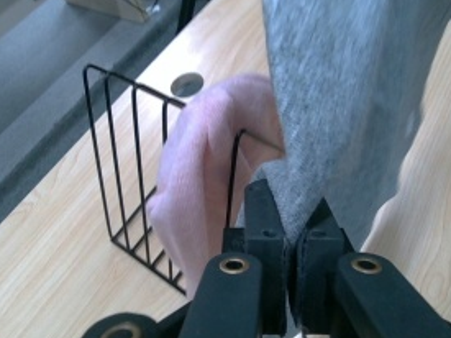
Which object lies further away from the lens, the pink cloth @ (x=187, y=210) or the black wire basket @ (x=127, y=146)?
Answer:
the black wire basket
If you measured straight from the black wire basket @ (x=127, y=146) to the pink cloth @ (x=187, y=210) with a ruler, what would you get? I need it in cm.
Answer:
around 29 cm
